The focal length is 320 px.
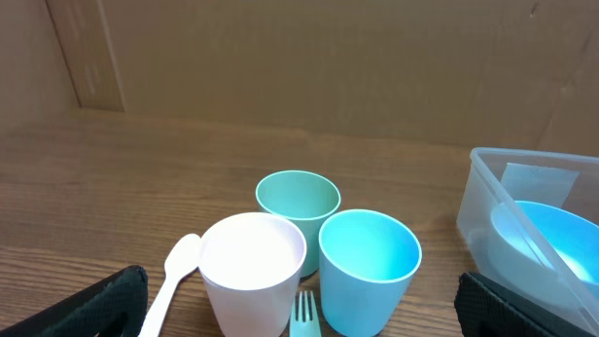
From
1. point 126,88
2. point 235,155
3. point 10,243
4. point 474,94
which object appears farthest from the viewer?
point 126,88

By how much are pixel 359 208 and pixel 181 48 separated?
0.427 metres

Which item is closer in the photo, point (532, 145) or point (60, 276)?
point (60, 276)

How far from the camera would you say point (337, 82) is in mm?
569

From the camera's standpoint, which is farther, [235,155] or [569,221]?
[235,155]

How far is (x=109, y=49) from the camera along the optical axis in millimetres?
588

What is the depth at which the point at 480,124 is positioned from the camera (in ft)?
1.888

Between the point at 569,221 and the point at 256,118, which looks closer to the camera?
the point at 569,221

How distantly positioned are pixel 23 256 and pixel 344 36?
51.2cm

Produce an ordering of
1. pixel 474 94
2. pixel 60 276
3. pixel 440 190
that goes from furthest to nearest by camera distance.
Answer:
pixel 474 94, pixel 440 190, pixel 60 276

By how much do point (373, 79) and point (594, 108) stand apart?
0.387m

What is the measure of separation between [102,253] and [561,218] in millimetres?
482

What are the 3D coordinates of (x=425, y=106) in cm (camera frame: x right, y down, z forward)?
(23.0, -11.3, 57.2)

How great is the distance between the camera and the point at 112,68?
0.606 m

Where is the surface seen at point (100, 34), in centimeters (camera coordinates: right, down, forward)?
(-36.2, -24.3, 57.7)

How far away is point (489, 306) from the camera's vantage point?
0.078 meters

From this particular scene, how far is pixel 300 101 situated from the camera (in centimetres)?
59.6

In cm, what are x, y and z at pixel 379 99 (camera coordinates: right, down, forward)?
(14.7, -12.5, 57.6)

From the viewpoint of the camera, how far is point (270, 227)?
25.1 centimetres

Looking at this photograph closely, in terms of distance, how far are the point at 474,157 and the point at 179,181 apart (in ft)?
1.220

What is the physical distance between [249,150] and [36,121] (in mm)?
410

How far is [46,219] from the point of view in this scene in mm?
360

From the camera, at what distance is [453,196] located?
449 millimetres
